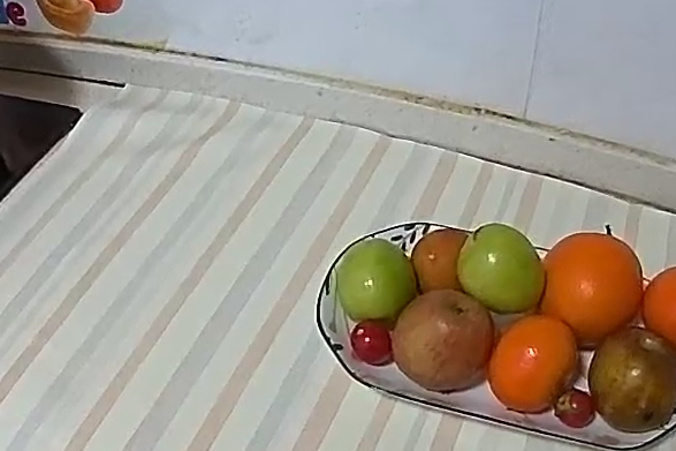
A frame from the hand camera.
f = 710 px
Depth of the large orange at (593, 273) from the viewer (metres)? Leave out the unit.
0.430
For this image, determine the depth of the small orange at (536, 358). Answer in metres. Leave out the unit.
0.409
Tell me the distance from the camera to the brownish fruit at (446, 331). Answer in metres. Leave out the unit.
0.418
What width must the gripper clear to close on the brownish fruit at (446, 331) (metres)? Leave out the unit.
0.062
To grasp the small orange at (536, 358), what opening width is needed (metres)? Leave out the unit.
0.062
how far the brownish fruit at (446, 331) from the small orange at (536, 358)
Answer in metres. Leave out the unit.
0.057
